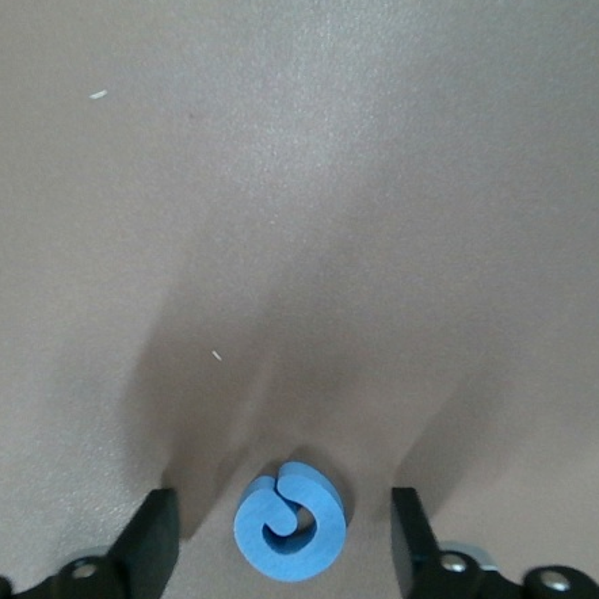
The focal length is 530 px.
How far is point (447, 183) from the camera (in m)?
0.145
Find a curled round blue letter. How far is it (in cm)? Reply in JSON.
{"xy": [289, 556], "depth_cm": 15.0}
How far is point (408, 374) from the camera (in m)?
0.151
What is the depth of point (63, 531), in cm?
15.6
